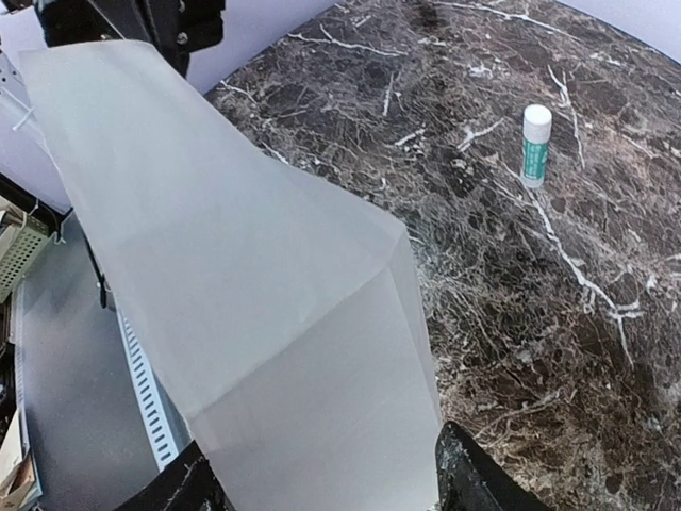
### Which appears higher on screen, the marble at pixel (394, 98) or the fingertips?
the marble at pixel (394, 98)

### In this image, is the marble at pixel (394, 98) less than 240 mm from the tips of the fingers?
no

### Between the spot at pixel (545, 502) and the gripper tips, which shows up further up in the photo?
the gripper tips

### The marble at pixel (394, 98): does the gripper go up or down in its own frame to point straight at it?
up

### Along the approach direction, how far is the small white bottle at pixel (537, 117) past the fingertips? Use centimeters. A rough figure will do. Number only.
20

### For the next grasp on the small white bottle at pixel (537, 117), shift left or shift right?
right

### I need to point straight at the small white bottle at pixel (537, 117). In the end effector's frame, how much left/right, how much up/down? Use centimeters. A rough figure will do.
right by 16, then up by 8

